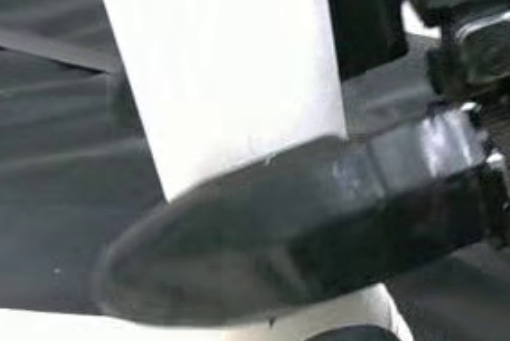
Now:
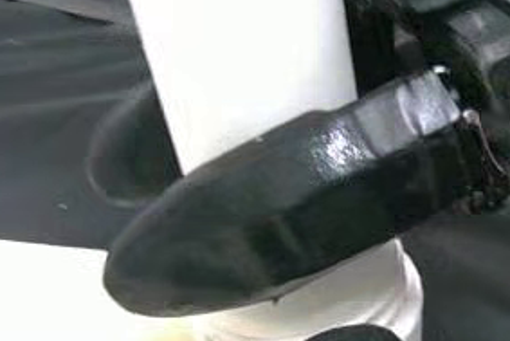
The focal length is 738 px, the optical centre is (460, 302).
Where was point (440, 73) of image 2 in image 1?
moved
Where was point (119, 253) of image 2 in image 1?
moved
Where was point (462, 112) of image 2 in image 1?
moved
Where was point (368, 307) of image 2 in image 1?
out of view
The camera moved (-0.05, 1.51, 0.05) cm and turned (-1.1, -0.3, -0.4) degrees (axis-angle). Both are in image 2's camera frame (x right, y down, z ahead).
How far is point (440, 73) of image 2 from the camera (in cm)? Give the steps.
Match in image 1: it moved, so can't triangulate
Depth by eye ≈ 12.5 cm
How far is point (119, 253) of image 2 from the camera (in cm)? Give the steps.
Match in image 1: it moved, so can't triangulate
Depth by eye ≈ 12.5 cm
